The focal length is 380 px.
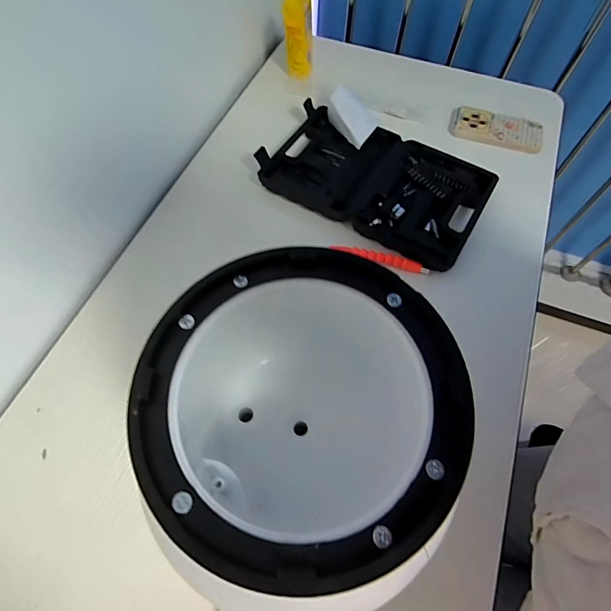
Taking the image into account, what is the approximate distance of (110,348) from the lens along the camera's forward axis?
1.655 ft

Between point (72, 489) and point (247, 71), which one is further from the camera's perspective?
point (247, 71)

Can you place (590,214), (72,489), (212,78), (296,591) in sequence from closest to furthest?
(296,591) < (72,489) < (212,78) < (590,214)

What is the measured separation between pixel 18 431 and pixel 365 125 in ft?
2.219

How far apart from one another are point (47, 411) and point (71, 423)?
3.6cm

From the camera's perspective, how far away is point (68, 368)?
0.489 meters

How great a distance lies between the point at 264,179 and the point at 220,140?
13.3 centimetres

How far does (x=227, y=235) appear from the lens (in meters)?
0.589

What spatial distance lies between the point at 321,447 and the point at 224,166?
54.2 cm

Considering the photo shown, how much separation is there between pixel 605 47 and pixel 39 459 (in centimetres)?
124.0

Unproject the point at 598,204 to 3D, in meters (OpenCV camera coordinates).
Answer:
(0.868, -0.299, 1.134)

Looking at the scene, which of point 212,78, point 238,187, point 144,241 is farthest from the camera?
point 212,78

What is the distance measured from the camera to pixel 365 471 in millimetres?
225

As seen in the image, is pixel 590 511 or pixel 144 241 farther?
pixel 144 241

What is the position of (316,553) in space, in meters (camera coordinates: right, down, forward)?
(0.004, 0.085, 0.131)

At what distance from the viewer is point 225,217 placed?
59.1 centimetres

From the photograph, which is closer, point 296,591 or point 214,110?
point 296,591

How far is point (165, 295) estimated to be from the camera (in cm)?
55.0

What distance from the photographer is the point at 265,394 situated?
0.823ft

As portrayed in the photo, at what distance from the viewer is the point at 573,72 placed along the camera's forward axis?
851 mm

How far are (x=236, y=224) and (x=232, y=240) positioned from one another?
26mm

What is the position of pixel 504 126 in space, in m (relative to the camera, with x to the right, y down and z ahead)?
(0.365, -0.329, 0.701)

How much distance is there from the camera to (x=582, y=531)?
258 mm
